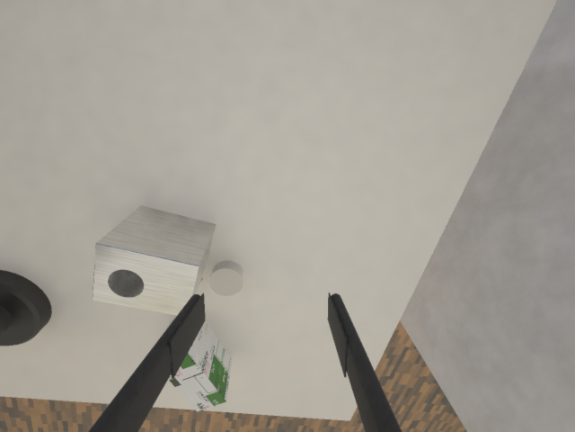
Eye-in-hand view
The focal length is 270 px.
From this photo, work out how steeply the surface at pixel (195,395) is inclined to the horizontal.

0 deg

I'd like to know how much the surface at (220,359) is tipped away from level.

90 deg

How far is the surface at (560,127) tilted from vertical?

0 deg

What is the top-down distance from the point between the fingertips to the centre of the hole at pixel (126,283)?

11.6cm

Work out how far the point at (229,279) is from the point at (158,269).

9.3cm

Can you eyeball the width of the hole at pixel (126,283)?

2.7cm

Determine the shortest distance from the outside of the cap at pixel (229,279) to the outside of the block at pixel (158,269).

0.8cm

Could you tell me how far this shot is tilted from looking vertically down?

23 deg

